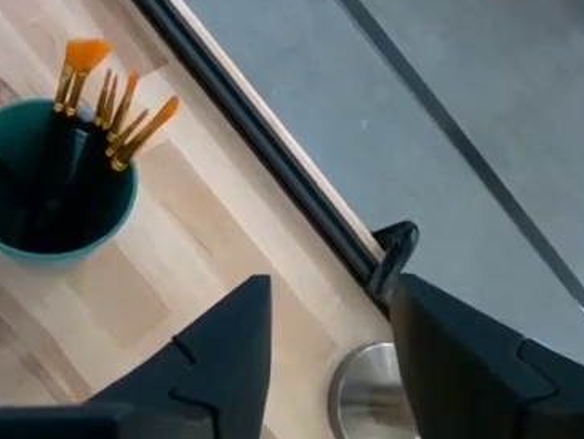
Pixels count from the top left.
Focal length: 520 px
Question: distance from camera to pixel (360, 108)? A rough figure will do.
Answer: Pixel (360, 108) sits about 161 centimeters away.

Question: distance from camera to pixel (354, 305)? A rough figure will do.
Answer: Pixel (354, 305) sits about 45 centimeters away.

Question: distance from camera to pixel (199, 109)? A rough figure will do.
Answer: Pixel (199, 109) sits about 44 centimeters away.

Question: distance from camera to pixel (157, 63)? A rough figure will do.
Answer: Pixel (157, 63) sits about 44 centimeters away.

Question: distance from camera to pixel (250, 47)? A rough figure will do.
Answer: Pixel (250, 47) sits about 151 centimeters away.

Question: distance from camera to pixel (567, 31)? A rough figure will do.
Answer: Pixel (567, 31) sits about 217 centimeters away.

